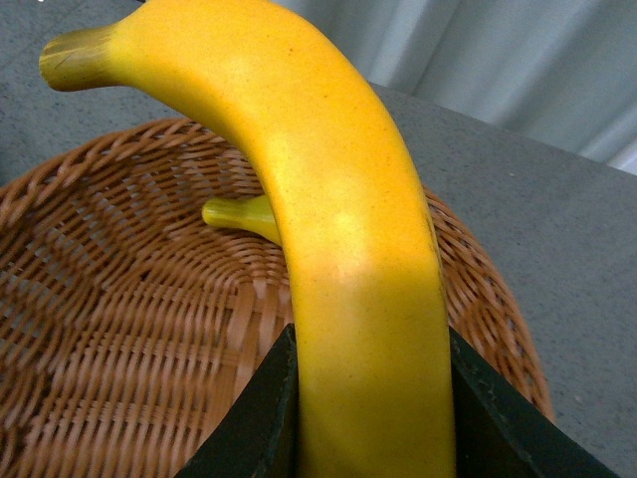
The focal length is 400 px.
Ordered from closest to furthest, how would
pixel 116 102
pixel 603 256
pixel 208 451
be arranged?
pixel 208 451 → pixel 116 102 → pixel 603 256

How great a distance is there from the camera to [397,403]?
2.76 inches

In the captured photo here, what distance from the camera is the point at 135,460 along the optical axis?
168mm

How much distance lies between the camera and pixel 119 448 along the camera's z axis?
0.552 feet

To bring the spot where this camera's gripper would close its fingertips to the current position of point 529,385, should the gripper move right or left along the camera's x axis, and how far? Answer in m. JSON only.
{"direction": "right", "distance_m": 0.087}

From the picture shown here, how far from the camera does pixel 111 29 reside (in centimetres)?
9.9

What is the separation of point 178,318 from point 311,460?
0.485 ft

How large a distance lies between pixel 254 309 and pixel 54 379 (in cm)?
9.7

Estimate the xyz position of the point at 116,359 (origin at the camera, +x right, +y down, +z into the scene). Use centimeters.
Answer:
(-9.7, 5.5, 18.8)

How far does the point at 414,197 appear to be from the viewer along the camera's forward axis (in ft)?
0.25

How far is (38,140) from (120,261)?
119 millimetres

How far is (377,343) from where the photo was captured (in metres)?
0.07

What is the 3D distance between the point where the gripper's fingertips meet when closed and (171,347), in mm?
128

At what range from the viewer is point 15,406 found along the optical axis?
163 millimetres

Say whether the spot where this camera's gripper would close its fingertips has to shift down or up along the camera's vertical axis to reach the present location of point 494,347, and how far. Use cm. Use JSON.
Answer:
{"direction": "down", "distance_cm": 2.8}

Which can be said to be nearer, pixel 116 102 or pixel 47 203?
pixel 47 203

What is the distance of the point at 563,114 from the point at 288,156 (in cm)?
46.7

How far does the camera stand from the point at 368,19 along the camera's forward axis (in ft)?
1.28

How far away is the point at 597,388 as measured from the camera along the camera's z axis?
26.3 centimetres

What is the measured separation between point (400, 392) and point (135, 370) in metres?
0.16

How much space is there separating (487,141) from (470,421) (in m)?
0.38

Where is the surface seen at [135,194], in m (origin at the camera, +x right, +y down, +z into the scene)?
(-0.097, -0.026, 0.208)

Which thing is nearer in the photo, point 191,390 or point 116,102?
point 191,390

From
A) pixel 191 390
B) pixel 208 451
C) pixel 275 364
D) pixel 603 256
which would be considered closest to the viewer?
pixel 208 451

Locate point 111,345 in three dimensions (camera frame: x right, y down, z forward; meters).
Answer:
(-0.100, 0.049, 0.190)

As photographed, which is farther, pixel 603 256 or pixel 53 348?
pixel 603 256

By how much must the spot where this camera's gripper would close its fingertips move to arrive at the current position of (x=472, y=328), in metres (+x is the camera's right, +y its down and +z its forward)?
(0.071, 0.021, 0.103)
